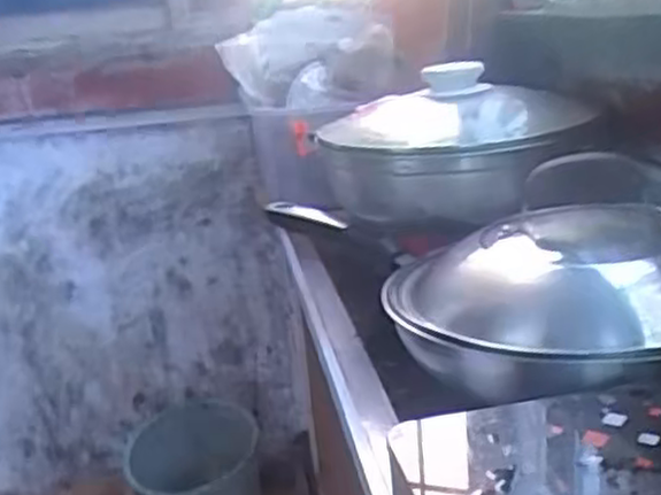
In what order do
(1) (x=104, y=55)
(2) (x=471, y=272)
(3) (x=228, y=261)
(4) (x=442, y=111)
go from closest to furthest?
(2) (x=471, y=272)
(4) (x=442, y=111)
(1) (x=104, y=55)
(3) (x=228, y=261)

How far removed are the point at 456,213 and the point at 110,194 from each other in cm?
92.8

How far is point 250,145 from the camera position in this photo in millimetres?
1637

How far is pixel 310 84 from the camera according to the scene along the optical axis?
1210 millimetres

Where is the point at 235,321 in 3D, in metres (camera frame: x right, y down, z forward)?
(-0.198, 0.154, 1.705)

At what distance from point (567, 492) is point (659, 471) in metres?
0.054

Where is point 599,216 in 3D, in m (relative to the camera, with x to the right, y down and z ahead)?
(0.225, -0.025, 0.698)

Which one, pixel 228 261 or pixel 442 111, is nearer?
pixel 442 111

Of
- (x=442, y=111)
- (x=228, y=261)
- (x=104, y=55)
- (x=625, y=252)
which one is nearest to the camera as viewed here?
(x=625, y=252)

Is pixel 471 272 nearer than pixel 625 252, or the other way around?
pixel 625 252

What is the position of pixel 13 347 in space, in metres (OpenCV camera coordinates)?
(-0.609, 0.194, 1.578)

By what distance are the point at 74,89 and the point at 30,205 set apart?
0.248m

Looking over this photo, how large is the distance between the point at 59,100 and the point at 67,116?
1.24 inches

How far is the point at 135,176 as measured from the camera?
1605mm

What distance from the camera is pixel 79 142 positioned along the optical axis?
159.3 cm

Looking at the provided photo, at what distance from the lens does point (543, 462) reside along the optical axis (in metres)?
0.457

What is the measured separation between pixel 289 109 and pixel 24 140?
24.48 inches

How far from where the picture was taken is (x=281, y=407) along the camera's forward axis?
70.85 inches

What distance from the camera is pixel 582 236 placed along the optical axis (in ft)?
2.252

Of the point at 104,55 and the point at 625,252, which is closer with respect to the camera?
the point at 625,252

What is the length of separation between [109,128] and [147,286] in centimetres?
33.1

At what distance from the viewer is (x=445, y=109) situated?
0.915 metres

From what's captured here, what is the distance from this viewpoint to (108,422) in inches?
72.51
